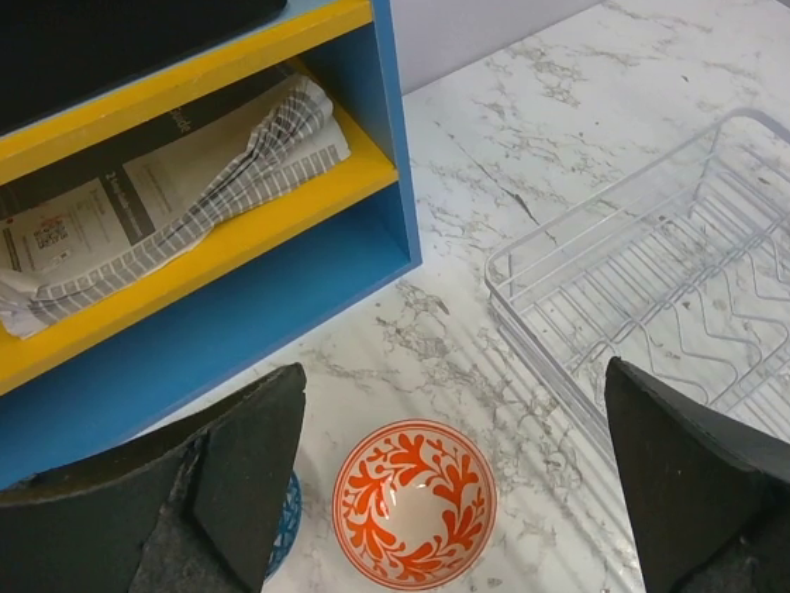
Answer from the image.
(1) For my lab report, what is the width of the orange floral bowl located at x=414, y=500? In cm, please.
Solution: 11.4 cm
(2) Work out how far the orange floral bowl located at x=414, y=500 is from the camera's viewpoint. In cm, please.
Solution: 42.8 cm
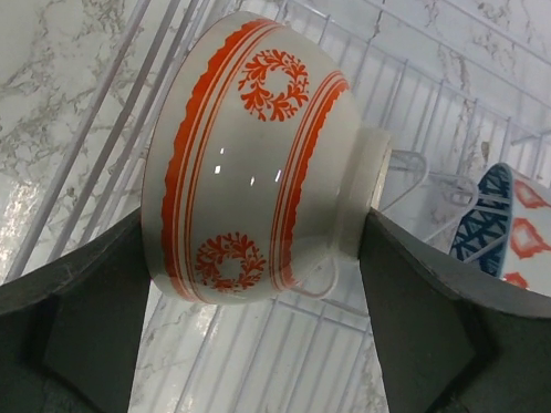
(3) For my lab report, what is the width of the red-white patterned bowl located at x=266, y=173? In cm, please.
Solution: 6.9 cm
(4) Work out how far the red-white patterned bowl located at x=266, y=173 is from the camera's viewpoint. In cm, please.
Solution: 12.2 cm
